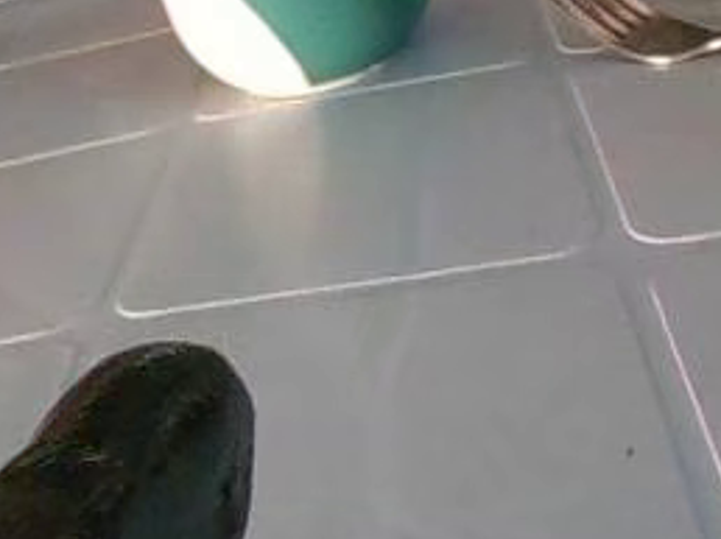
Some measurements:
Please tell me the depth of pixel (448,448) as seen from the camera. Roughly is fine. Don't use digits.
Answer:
Seven inches
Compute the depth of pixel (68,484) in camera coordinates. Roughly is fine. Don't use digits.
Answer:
Three inches
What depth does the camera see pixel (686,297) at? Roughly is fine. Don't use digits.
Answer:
Seven inches
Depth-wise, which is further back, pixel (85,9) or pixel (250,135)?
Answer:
Pixel (85,9)
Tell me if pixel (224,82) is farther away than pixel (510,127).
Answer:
Yes
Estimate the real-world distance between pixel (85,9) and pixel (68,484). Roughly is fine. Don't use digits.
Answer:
Seventeen inches
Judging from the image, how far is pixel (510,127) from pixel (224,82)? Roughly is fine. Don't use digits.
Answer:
Four inches
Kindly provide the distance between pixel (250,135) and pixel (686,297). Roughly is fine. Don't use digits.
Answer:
Six inches
